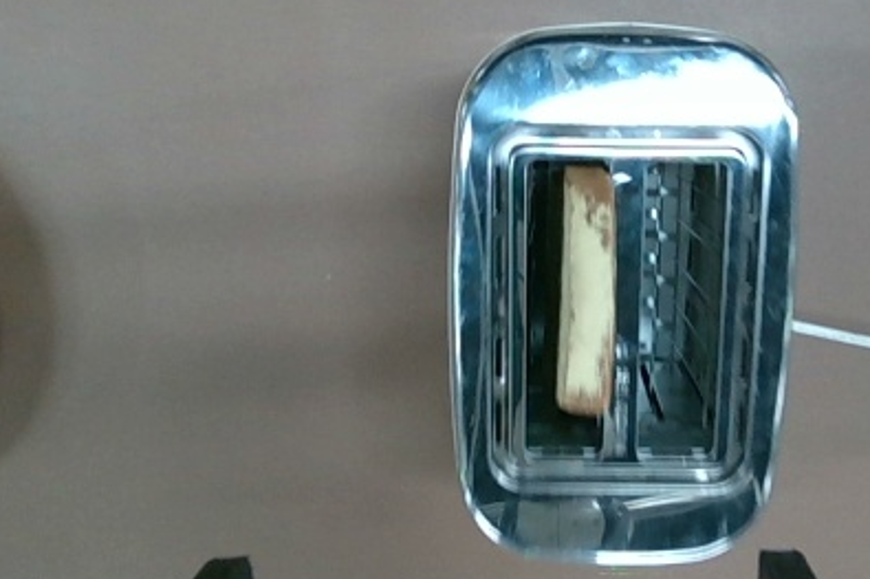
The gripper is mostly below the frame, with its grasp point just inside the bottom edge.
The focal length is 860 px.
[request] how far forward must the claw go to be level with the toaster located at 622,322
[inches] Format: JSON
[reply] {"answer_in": 9.0}
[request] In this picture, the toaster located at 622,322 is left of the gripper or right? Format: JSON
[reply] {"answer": "right"}
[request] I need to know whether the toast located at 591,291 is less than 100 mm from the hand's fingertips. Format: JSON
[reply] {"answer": false}
